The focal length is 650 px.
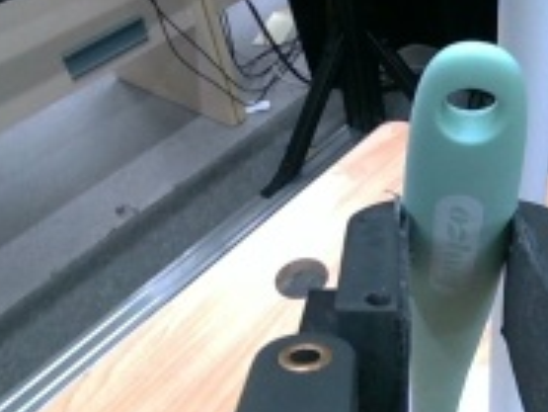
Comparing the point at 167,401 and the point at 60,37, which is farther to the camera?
the point at 60,37

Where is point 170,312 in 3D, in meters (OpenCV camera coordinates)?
(-0.090, 0.097, 0.606)

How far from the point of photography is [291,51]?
204.5cm

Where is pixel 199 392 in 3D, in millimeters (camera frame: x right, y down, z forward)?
(-57, 151, 534)

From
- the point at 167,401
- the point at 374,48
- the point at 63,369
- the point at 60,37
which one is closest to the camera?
the point at 167,401

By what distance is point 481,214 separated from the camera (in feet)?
0.312

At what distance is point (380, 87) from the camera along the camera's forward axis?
174.6 cm

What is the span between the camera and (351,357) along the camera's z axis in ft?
0.228

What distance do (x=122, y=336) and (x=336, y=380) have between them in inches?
55.03

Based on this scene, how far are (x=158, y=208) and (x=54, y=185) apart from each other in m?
0.348

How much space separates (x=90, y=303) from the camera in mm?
1502

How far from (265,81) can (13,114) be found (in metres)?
0.778

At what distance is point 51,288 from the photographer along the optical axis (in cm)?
156.4

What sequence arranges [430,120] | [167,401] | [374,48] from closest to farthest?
[430,120]
[167,401]
[374,48]

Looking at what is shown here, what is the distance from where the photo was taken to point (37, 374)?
1.381 metres

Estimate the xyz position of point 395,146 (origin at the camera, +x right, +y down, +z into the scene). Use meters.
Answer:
(0.139, -0.067, 0.720)

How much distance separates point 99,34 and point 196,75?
1.211ft

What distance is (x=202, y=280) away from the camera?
629mm

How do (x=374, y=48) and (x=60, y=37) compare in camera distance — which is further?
(x=374, y=48)

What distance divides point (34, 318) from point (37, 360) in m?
0.117

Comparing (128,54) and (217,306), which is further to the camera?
(128,54)

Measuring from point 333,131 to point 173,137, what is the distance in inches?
18.34

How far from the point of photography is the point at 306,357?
72 millimetres
